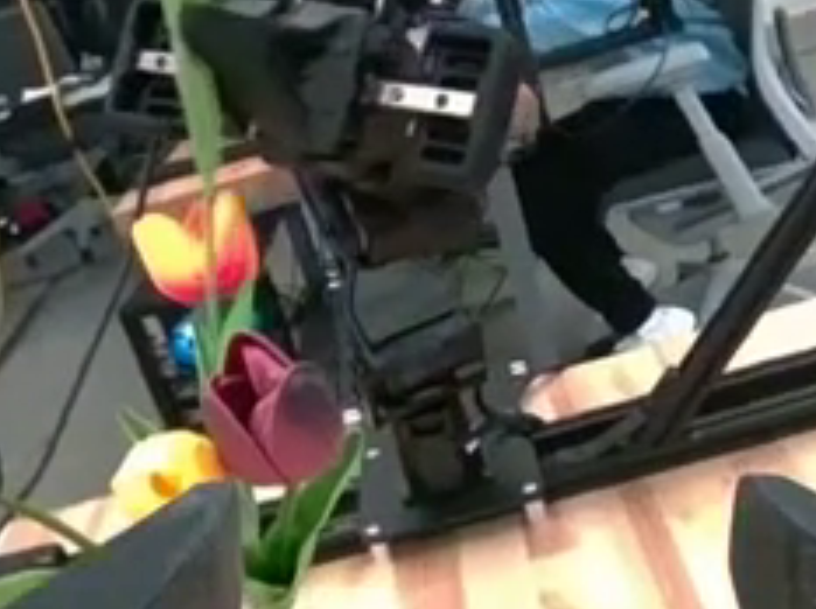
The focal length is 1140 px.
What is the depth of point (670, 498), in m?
0.73
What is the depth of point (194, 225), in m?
0.47
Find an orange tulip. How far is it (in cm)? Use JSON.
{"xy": [169, 239], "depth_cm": 47.2}
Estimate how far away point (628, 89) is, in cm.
215.4
